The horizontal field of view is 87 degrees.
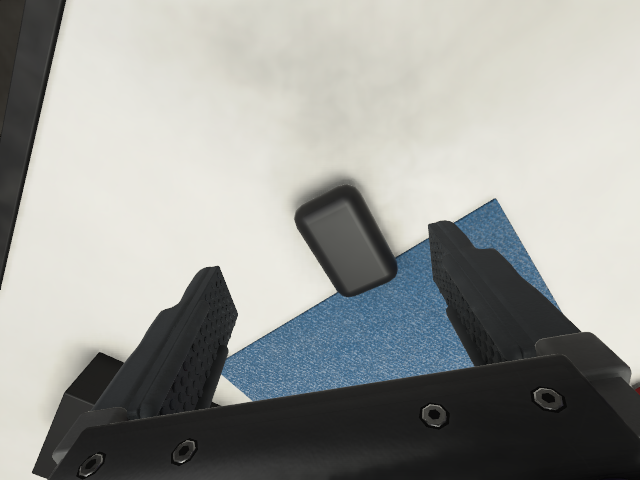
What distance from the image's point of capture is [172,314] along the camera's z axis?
12.0cm

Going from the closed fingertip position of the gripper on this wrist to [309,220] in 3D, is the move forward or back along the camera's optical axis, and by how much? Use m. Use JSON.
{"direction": "forward", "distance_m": 0.136}

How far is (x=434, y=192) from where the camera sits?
30.2cm

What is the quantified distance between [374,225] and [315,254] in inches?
2.32

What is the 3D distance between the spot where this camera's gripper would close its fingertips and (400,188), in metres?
0.17

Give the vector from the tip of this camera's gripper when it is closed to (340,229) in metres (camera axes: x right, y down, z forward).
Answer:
(0.014, -0.023, 0.137)

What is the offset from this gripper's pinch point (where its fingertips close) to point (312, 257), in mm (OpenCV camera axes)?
(-11, 3, 185)

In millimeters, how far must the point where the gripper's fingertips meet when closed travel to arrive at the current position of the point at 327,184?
164

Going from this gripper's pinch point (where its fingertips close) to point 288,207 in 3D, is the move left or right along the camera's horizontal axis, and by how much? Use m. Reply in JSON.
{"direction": "left", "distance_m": 0.032}

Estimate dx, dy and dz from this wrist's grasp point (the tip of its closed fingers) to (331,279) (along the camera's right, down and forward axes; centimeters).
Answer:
(0.8, 2.3, 16.6)

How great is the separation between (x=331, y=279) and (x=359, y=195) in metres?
0.08

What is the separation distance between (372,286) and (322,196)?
9.6cm

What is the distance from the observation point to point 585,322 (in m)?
0.35

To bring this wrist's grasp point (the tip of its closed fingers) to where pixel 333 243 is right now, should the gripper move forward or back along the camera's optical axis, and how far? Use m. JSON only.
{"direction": "forward", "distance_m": 0.143}

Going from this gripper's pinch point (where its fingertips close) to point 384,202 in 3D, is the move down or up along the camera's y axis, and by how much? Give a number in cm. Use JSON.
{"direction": "up", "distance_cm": 4.8}

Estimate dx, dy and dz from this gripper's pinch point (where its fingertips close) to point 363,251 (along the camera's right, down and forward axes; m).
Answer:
(0.035, -0.004, 0.145)

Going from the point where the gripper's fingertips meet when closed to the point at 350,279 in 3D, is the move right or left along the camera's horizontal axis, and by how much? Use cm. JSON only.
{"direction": "right", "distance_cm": 2.5}

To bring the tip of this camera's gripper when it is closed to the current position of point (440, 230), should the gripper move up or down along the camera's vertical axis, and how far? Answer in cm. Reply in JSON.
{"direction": "up", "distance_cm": 1.8}

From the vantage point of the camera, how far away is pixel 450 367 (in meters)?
0.39

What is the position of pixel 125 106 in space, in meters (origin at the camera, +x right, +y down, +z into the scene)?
(-0.162, -0.111, 0.283)
